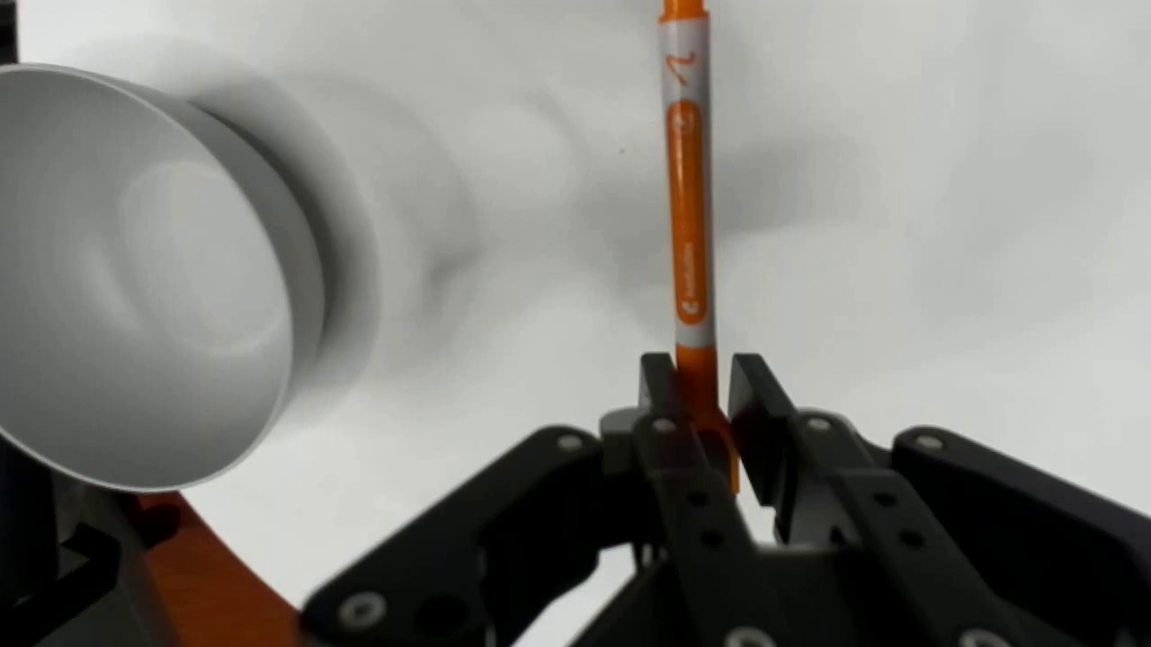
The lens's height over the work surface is 0.271 m.
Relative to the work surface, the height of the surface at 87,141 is 0.022 m.
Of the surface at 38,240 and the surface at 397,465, the surface at 38,240 is higher.
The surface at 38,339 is 0.038 m above the work surface.
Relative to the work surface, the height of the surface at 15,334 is 0.044 m.
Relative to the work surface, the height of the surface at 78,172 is 0.019 m.
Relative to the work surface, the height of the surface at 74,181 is 0.019 m.
